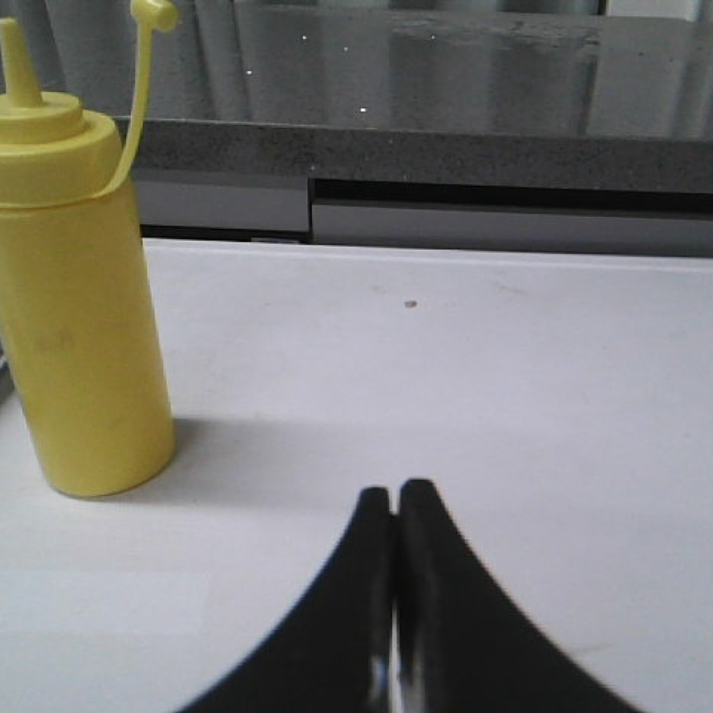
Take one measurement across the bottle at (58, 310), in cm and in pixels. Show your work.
Actual size ≈ 17.5 cm
Edge pixels: (58, 490), (60, 94)
Apparent size = √((60 − 58)² + (490 − 94)²) = 396 px
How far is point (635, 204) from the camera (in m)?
0.578
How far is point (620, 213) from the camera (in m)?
0.578
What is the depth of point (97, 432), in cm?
32.5
